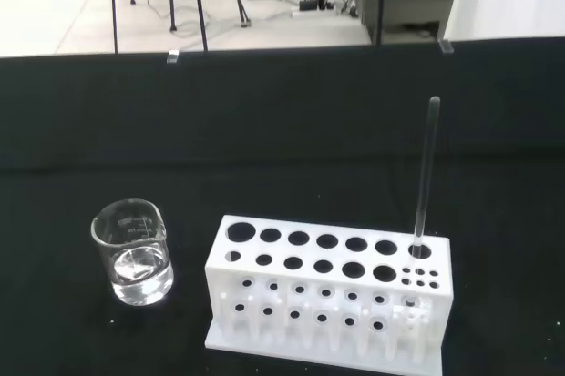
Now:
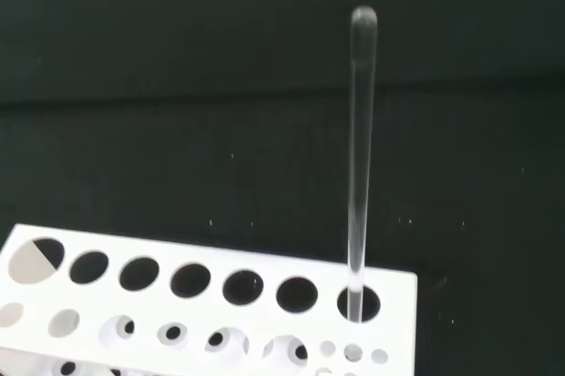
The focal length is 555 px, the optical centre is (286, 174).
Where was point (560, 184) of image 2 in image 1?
[527, 213]
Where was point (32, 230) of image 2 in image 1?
[234, 218]
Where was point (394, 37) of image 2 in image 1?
[415, 129]
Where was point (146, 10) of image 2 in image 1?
[248, 109]
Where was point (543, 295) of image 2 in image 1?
[519, 271]
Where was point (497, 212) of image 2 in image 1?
[489, 228]
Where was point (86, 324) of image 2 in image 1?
[276, 260]
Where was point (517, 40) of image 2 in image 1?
[495, 132]
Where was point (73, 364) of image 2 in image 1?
[241, 306]
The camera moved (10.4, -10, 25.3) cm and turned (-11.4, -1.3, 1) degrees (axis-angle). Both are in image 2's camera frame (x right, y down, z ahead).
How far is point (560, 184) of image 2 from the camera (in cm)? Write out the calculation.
Same point in image 1: (527, 213)
Lens distortion: small
Without the rotation = (527, 213) rotated by (11.4, 1.3, -1) degrees = (543, 98)
Parallax in y = 98 − 184 = -86 px
Pixels from centre = 98 − 174 = -76 px
Depth = (focal length × move down − pixels from centre × move ahead) / parallax = (555 × (-10) − (-76) × 25.3) / (-86) = (-5550 − (-1922.8)) / (-86) = -3627.2 / (-86) = 42.2 cm
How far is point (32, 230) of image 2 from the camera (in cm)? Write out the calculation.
Same point in image 1: (234, 218)
Lens distortion: small
Without the rotation = (234, 218) rotated by (11.4, 1.3, -1) degrees = (246, 108)
Parallax in x = 246 − 32 = 214 px
Pixels from centre = 246 − 286 = -40 px
Depth = (focal length × move right − pixels from centre × move ahead) / parallax = (555 × 10.4 − (-40) × 25.3) / 214 = (5772 − (-1012)) / 214 = 6784 / 214 = 31.7 cm
